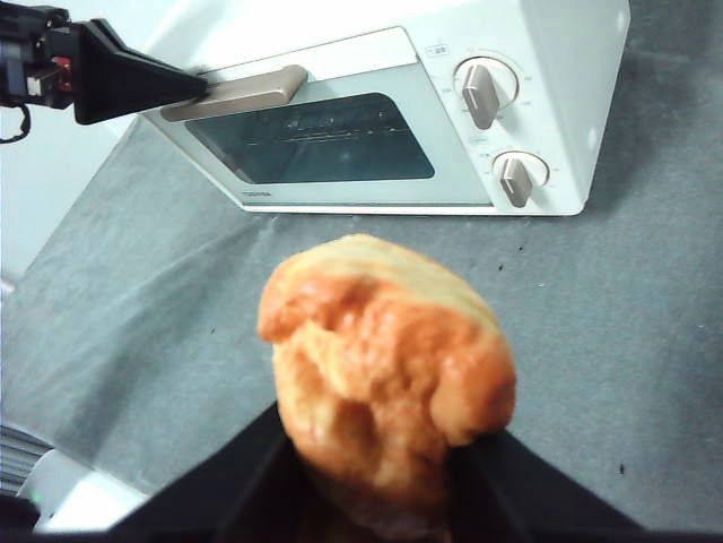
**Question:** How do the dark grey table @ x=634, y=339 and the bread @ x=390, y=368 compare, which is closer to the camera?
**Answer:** The bread

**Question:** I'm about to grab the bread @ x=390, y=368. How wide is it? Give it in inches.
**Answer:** 1.7 in

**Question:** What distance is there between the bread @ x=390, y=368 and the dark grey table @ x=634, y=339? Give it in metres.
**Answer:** 0.300 m

